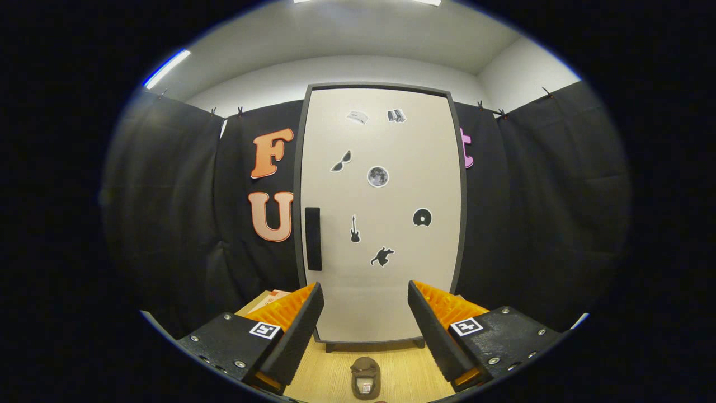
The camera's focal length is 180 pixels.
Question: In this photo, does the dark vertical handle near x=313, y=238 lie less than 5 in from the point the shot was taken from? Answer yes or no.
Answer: no

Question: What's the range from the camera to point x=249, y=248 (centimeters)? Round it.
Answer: about 97 cm

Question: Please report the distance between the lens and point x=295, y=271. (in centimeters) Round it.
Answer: about 97 cm

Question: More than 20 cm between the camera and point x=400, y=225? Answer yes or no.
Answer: yes

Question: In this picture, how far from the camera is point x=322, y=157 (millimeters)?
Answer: about 360 mm

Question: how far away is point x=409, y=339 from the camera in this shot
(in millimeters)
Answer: about 394 mm

